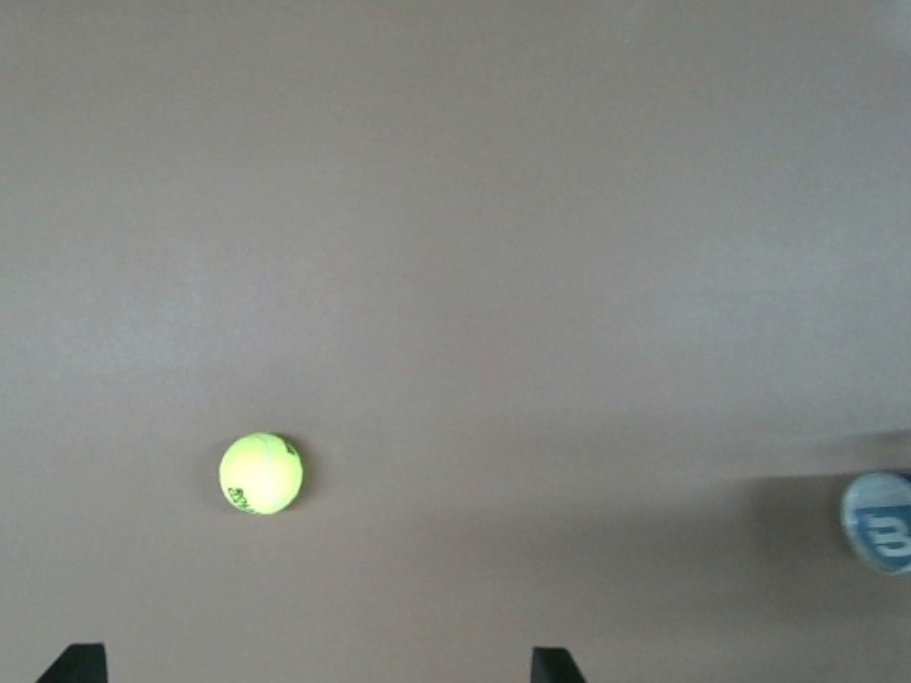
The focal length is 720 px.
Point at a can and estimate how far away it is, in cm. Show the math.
Location: (897, 515)
Opposite edges: (895, 474), (900, 573)
Span in the image = sqrt((900 - 895)^2 + (573 - 474)^2) = 99 px
Physical span: about 7.9 cm
Distance from the camera = focal length * physical span / span in the image = 720 * 7.9 / 99 = 57.5 cm
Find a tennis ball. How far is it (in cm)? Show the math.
Location: (260, 472)
Opposite edges: (219, 473), (301, 473)
Span in the image = 301 - 219 = 82 px
Physical span: about 6.7 cm
Distance from the camera = focal length * physical span / span in the image = 720 * 6.7 / 82 = 58.8 cm
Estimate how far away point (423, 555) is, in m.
0.641
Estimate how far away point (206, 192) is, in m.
0.626
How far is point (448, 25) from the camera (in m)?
0.609
